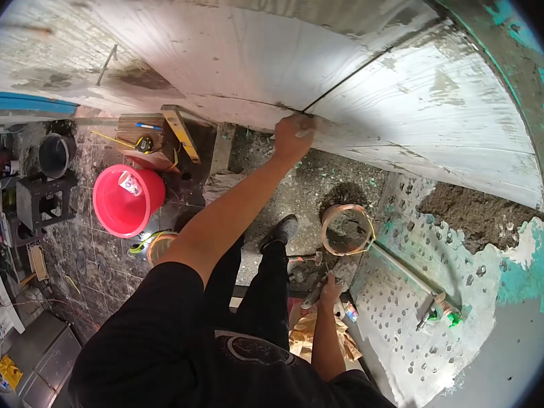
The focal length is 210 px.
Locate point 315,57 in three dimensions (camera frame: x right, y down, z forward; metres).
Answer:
(0.044, -0.141, 0.164)

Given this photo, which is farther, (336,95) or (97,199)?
(97,199)

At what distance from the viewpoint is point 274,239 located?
1.087m

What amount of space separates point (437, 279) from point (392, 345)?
0.432 metres

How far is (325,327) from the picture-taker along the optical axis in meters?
0.466

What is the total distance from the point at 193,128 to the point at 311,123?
2.796 feet

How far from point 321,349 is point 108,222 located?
1.064 meters

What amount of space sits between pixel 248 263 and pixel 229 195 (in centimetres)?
95.6

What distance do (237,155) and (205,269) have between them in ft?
2.818

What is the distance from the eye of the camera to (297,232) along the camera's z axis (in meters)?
1.185

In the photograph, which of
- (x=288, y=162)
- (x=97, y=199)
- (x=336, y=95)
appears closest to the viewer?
(x=336, y=95)

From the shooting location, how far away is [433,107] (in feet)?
0.569

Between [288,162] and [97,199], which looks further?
[97,199]

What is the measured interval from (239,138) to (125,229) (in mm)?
767

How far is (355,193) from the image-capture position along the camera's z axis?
3.937ft

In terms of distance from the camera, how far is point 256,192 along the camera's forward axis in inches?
13.34

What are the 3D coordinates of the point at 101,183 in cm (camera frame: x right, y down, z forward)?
(-86.6, -10.8, 80.3)

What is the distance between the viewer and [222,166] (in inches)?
36.60

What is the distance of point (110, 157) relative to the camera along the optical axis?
102.7 cm

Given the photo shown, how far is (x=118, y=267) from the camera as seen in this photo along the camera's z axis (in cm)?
118.3

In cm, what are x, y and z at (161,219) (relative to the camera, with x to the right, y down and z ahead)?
(-67.5, 9.4, 115.1)

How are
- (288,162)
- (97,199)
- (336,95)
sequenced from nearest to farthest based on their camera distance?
(336,95) < (288,162) < (97,199)
